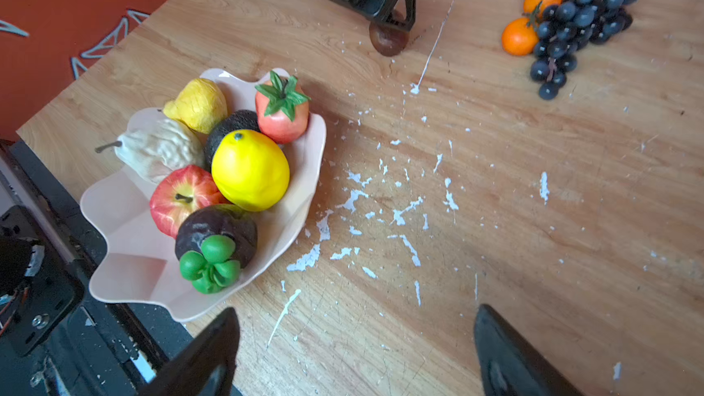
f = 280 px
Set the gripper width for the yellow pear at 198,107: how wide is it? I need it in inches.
~2.0 in
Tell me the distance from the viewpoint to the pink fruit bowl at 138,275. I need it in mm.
~256 mm
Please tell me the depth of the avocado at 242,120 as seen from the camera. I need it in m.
~0.300 m
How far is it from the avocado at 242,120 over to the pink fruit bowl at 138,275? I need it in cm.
~16.6 cm
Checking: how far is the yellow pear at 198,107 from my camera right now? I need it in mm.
~294 mm
